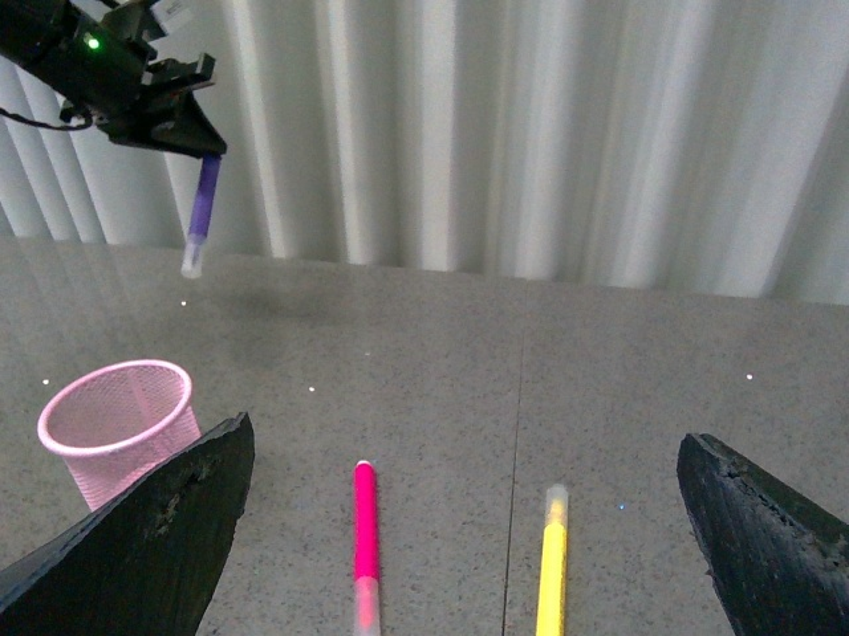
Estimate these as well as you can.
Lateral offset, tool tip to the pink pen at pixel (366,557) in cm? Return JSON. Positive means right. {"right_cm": -4.4}
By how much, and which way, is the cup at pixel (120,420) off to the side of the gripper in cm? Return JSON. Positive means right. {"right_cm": -21.9}
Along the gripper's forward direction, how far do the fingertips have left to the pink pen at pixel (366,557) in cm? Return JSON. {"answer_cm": 13.5}
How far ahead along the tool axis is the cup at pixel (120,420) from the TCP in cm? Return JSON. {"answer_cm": 20.4}
